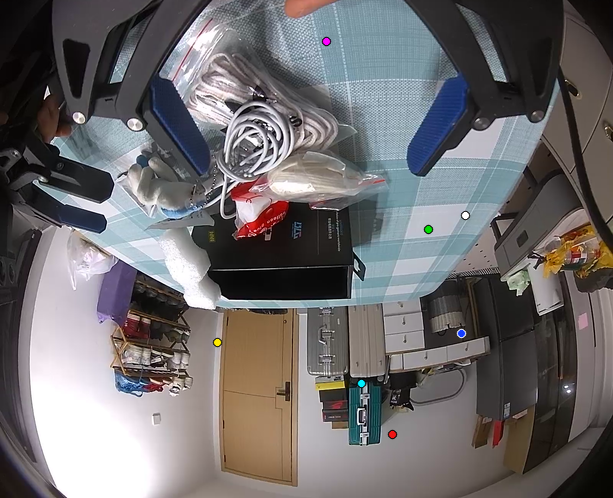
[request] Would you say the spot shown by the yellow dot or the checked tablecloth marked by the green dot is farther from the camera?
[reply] Of the spot shown by the yellow dot and the checked tablecloth marked by the green dot, the one with the larger depth is the spot shown by the yellow dot.
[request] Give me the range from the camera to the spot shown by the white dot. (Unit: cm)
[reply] The camera is separated from the spot shown by the white dot by 24.8 centimeters.
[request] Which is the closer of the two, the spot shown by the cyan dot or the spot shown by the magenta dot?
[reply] Of the spot shown by the cyan dot and the spot shown by the magenta dot, the lower depth value goes to the spot shown by the magenta dot.
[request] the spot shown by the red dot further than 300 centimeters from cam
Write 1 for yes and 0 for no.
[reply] 0
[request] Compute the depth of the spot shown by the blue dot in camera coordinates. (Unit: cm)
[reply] The distance from the camera to the spot shown by the blue dot comes out to 186.4 centimeters.
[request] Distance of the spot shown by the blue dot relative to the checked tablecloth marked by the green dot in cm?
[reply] The segment joining the checked tablecloth marked by the green dot and the spot shown by the blue dot has a length of 229.3 centimeters.
